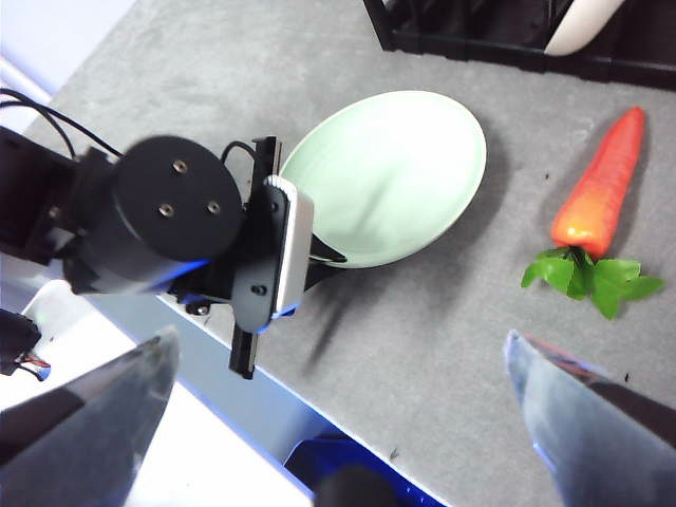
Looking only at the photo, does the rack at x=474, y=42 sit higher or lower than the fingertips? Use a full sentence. The rack at x=474, y=42 is higher in the photo.
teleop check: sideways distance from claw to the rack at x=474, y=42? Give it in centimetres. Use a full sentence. Lining my fingers up with the rack at x=474, y=42 takes a sideways move of 12.2 cm to the right.
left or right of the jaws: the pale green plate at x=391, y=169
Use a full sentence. From the hand's current position, the pale green plate at x=391, y=169 is to the right.
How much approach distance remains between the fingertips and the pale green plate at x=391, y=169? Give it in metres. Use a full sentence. The remaining forward travel before the fingers are even with the pale green plate at x=391, y=169 is 0.332 m.
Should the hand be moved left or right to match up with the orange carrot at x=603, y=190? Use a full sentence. To grasp the orange carrot at x=603, y=190, the jaws have to slide right.
